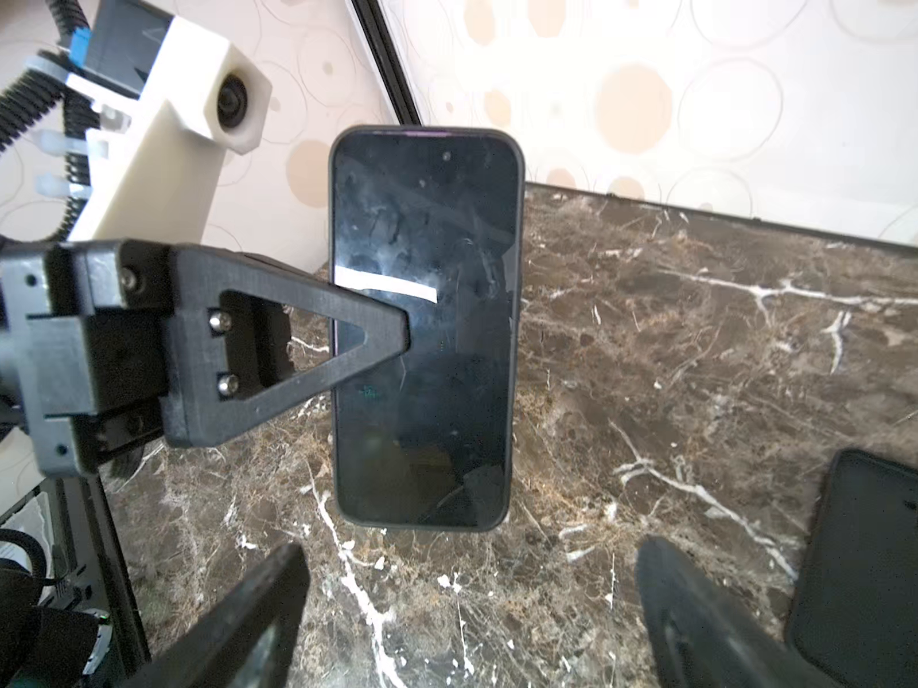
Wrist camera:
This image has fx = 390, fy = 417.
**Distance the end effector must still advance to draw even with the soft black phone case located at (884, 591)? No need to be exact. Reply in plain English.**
Close to 85 mm.

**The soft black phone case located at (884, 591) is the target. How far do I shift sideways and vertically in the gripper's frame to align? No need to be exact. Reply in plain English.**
The alignment correction needed for the soft black phone case located at (884, 591) in the end effector's frame is 259 mm to the right and 152 mm down.

